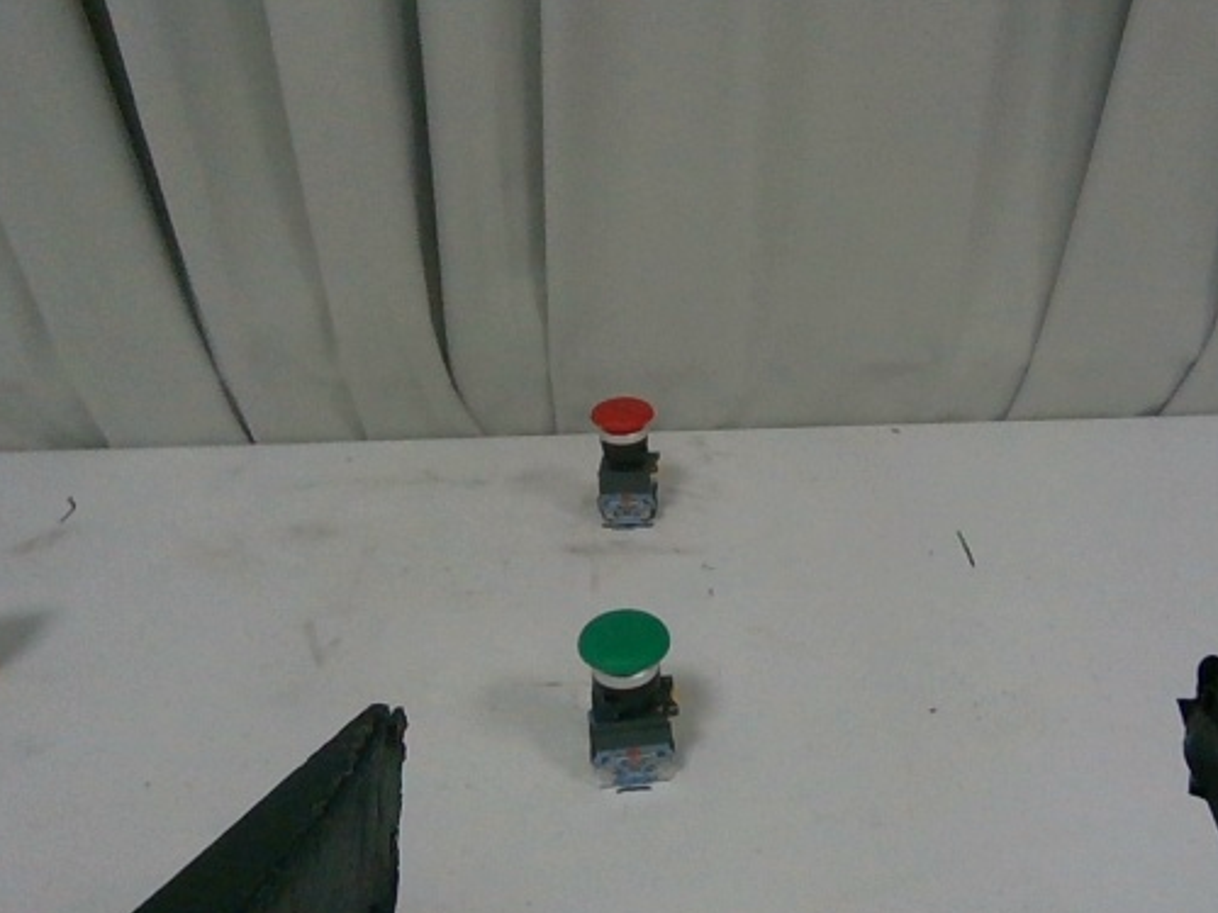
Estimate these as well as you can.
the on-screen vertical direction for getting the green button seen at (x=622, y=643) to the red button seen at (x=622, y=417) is up
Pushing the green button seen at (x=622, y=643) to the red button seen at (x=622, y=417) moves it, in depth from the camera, farther
